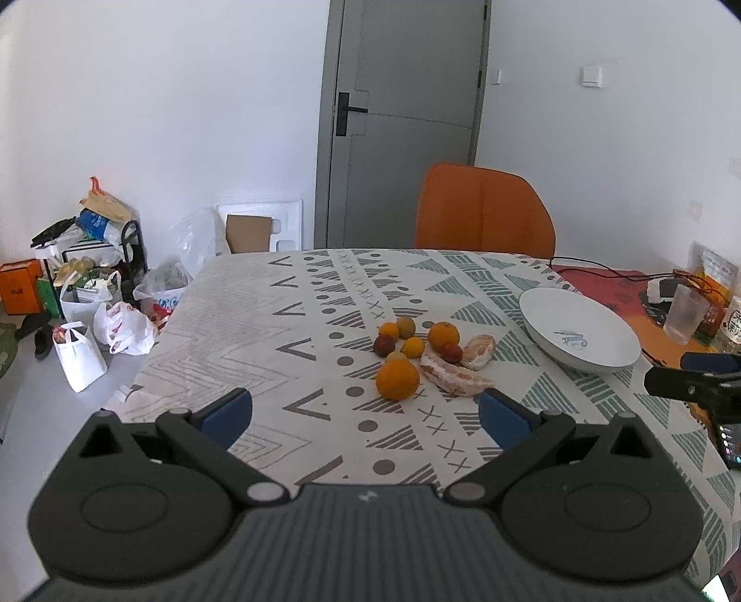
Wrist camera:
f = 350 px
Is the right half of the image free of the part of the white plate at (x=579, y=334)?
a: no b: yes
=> a
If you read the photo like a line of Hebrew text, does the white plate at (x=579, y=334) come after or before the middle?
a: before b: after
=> a
